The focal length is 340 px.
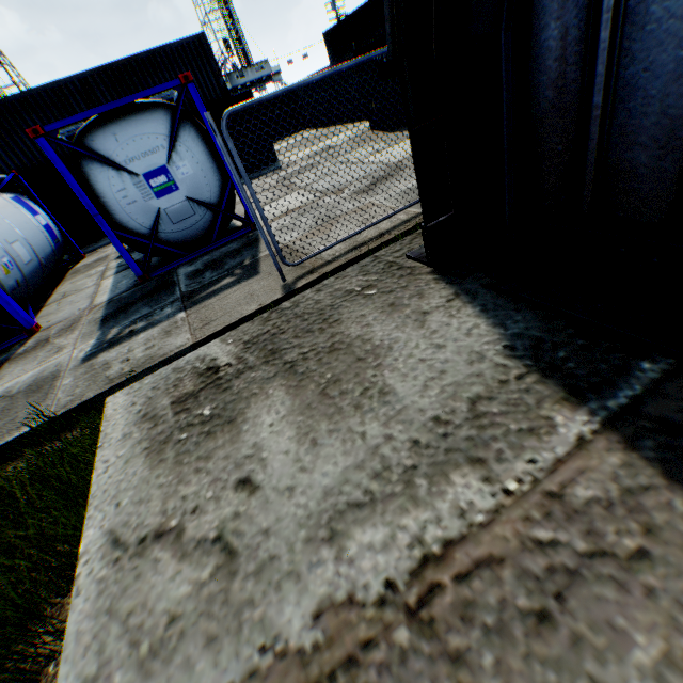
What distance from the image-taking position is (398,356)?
230 cm

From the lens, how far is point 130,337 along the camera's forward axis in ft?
17.4

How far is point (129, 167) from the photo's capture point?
6.66 meters

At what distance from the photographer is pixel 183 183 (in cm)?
714

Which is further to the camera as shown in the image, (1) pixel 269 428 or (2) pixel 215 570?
(1) pixel 269 428

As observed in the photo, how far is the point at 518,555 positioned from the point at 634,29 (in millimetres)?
2237

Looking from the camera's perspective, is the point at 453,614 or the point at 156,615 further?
the point at 156,615

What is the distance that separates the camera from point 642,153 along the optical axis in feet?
5.48

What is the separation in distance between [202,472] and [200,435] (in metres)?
0.32

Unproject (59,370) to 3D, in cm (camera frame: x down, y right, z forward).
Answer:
(45, -428, 518)

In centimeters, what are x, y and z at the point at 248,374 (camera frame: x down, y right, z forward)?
(26, -74, 269)

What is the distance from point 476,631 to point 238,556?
1028mm

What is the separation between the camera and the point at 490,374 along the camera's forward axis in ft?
6.39

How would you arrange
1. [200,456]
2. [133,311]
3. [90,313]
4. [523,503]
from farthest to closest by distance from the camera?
[90,313] → [133,311] → [200,456] → [523,503]

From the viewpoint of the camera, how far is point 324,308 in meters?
3.11

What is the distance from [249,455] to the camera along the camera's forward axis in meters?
2.04

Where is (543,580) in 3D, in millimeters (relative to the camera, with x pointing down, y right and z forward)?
(826, 700, 1183)

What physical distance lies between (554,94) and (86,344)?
6754mm

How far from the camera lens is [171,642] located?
1.39 meters

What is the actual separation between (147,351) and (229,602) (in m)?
4.09

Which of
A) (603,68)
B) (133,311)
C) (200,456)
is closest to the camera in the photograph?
(603,68)

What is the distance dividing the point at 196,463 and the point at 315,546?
3.28 ft

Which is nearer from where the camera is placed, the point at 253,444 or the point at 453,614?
the point at 453,614
